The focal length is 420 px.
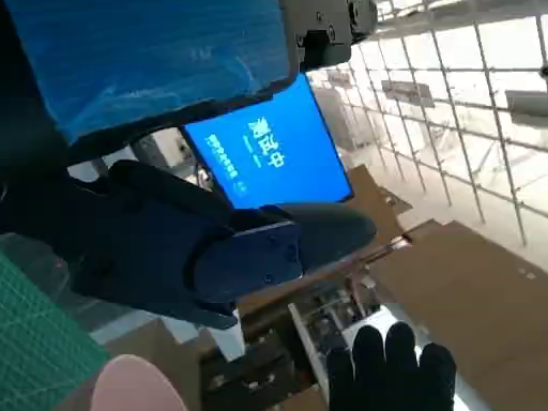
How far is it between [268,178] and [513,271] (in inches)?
86.45

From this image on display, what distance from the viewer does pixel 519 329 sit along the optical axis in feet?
7.278

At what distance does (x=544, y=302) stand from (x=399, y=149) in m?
2.573

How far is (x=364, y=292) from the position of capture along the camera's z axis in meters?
2.831

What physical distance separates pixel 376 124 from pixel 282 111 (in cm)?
401.4

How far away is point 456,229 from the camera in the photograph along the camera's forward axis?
3.063 m

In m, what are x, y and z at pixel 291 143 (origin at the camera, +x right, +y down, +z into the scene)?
(0.046, -0.158, 1.076)

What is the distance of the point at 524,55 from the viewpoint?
2.605 meters

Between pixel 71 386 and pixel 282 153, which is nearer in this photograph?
pixel 71 386

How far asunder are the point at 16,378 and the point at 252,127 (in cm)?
77.2

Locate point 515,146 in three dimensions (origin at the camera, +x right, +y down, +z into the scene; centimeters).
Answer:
(183.3, -45.1, 306.2)

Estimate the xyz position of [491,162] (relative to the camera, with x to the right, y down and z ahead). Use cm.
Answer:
(181.6, -36.1, 337.9)

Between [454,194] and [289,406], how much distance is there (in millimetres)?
2745

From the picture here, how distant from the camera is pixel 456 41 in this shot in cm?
314.8

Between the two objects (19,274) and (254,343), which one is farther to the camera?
(254,343)

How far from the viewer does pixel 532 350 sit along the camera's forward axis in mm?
2092

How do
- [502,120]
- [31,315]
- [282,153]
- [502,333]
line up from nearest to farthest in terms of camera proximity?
[31,315]
[282,153]
[502,333]
[502,120]

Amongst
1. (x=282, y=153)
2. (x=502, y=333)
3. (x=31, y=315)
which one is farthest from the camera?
(x=502, y=333)

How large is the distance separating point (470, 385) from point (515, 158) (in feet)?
6.215

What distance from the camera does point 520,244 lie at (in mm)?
3203

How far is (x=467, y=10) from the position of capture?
9.357 ft

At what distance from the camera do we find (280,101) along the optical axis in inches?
40.67
